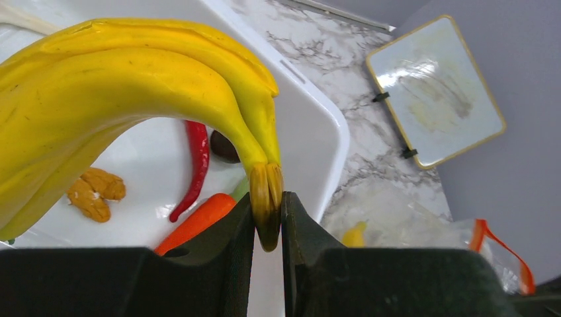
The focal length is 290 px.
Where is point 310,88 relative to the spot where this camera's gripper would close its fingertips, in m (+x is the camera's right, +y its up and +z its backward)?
(0.040, 0.106, -0.188)

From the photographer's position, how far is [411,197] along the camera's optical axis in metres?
0.66

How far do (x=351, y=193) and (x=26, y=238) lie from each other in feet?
1.53

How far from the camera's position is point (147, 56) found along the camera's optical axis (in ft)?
0.36

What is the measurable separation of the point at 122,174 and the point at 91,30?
252 mm

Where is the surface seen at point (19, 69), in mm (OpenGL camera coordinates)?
(-100, 35, -108)

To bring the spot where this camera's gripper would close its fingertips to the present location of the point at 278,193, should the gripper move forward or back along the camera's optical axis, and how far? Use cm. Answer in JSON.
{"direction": "back", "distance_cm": 2.1}

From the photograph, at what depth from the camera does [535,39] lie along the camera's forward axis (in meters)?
0.62

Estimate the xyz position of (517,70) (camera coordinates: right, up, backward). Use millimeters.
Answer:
(535, 209, -648)

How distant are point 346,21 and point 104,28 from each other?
2.286 ft

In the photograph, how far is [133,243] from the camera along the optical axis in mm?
317

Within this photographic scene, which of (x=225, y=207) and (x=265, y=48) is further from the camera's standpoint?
(x=225, y=207)

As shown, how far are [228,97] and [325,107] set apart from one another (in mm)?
237

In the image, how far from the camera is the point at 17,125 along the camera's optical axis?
0.344 feet

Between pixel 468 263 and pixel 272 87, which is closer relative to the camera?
pixel 468 263

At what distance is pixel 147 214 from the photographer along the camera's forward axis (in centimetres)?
33.3

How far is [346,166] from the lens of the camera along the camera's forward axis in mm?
557

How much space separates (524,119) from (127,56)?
0.82 metres

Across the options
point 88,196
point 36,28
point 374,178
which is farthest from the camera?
point 374,178

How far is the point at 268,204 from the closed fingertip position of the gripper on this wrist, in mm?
24

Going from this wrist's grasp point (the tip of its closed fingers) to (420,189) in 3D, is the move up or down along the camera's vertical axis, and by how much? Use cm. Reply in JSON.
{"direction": "down", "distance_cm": 4.7}

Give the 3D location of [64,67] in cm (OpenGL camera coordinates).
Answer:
(-8.1, 3.5, -10.5)

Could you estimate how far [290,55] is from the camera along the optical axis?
55.1 centimetres

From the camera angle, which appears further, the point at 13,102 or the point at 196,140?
the point at 196,140

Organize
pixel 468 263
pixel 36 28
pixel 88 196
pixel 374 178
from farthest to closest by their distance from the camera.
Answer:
pixel 374 178 → pixel 36 28 → pixel 88 196 → pixel 468 263

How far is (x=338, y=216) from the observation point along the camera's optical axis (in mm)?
511

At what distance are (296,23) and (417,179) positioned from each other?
45.7cm
